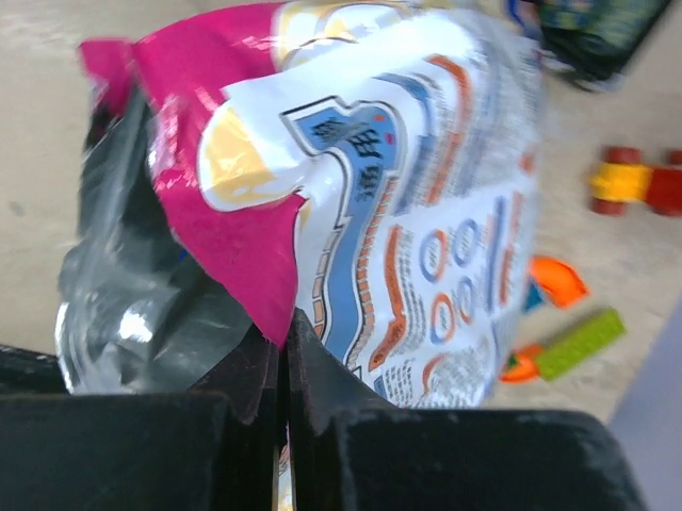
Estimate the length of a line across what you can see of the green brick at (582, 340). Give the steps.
Physical size ~ 9.7 cm
Edge pixels: (538, 369), (619, 317)
Size in the image = sqrt((619 - 538)**2 + (369 - 317)**2) = 96 px
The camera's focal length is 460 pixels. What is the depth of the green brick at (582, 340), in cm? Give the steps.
Depth = focal length * physical size / size in the image = 460 * 9.7 / 96 = 46.5 cm
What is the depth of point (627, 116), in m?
0.421
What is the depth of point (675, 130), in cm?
42.8
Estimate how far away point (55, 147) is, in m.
0.395
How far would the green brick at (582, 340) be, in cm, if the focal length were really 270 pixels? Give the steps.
Depth = focal length * physical size / size in the image = 270 * 9.7 / 96 = 27.3 cm
